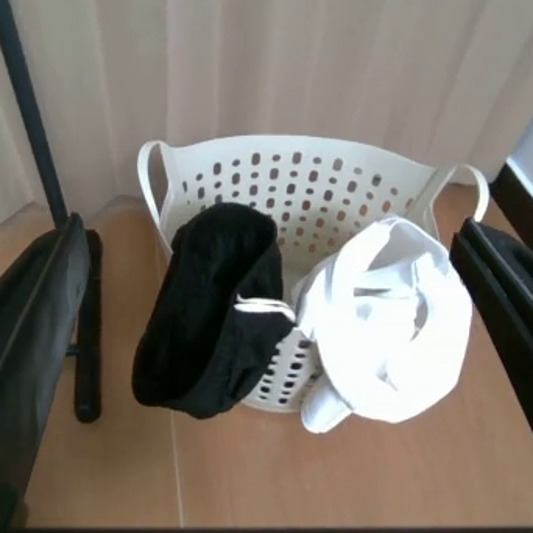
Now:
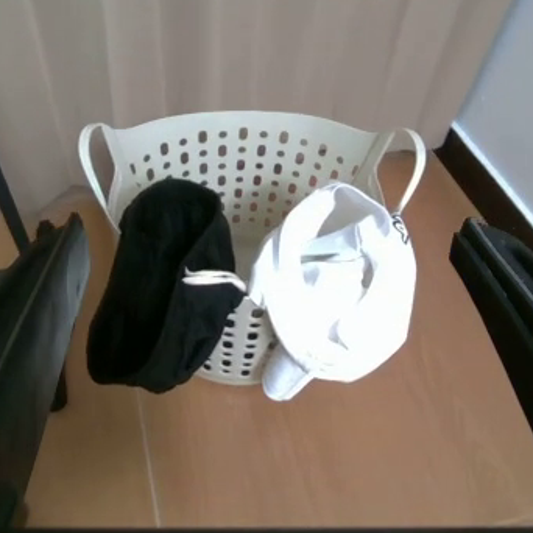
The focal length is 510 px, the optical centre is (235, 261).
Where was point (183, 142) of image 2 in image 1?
[235, 163]
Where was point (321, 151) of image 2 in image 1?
[375, 181]
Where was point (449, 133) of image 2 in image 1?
[503, 168]
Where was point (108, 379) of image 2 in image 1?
[153, 402]
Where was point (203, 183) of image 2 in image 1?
[252, 204]
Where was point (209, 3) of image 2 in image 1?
[271, 27]
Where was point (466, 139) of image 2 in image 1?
[522, 176]
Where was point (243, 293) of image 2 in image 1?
[293, 324]
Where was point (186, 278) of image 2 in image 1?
[237, 305]
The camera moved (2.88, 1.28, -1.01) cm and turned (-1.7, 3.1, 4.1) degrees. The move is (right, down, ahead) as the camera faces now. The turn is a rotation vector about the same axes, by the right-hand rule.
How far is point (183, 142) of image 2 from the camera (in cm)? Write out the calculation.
Same point in image 1: (235, 163)
Lens distortion: small
Corrected for the turn = (235, 163) rotated by (1.7, -3.1, -4.1) degrees = (200, 148)
Shift in x = 200 - 183 = 17 px
Pixels from centre = 200 - 235 = -35 px
Depth = (focal length · move right - pixels from centre · move ahead) / shift = (510 · 2.88 - (-35) · (-1.01)) / 17 = (1468.8 - 35.35) / 17 = 1433.45 / 17 = 84.3 cm
